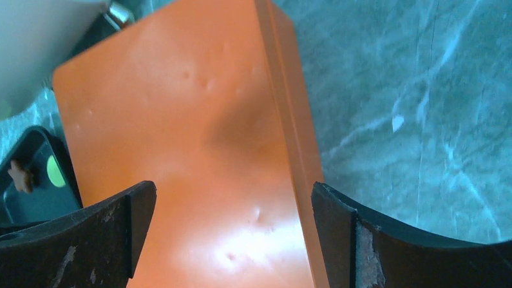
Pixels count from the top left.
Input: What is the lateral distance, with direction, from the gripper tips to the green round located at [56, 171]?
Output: My estimate is 24.7 cm left.
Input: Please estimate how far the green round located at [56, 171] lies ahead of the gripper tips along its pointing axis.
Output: Roughly 13.9 cm.
